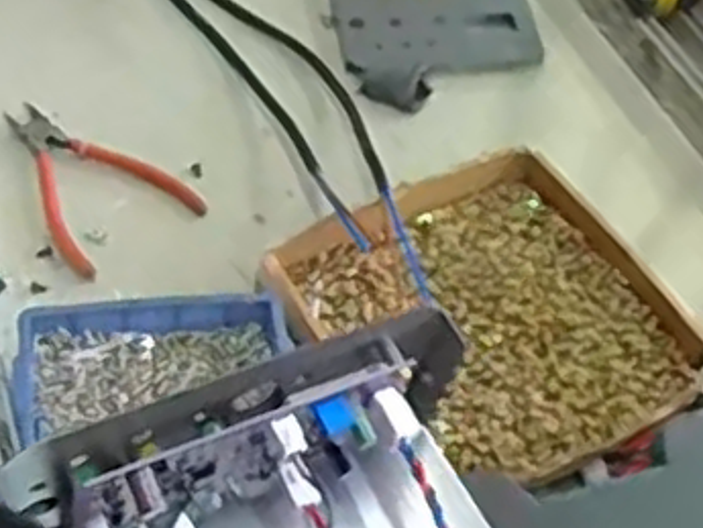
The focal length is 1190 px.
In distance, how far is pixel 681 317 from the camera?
2.331 feet

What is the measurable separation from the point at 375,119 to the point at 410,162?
0.156ft

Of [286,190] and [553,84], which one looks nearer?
[286,190]

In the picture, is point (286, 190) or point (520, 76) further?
point (520, 76)

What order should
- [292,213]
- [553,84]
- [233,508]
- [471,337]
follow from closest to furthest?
1. [233,508]
2. [471,337]
3. [292,213]
4. [553,84]

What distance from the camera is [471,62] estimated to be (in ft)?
2.98

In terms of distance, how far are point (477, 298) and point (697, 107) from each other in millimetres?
253

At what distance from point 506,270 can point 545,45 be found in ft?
0.81

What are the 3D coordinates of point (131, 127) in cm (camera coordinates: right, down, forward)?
(-15.1, -9.4, 80.1)

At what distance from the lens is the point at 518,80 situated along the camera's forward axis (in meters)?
0.90

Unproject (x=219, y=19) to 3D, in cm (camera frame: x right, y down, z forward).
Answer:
(-10.4, -19.2, 92.0)

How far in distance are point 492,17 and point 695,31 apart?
148mm

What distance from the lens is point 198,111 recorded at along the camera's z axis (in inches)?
32.22

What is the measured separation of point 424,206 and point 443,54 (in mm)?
193

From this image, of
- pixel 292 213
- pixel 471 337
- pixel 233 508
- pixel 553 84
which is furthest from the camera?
pixel 553 84

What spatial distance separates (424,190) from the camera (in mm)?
754

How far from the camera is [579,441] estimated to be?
0.66 metres

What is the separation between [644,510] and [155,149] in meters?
0.40

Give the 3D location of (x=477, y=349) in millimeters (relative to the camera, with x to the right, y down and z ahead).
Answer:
(73, 50, 705)

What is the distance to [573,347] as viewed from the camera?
0.70m

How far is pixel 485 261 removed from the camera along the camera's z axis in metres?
0.74

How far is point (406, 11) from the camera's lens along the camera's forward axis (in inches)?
35.73
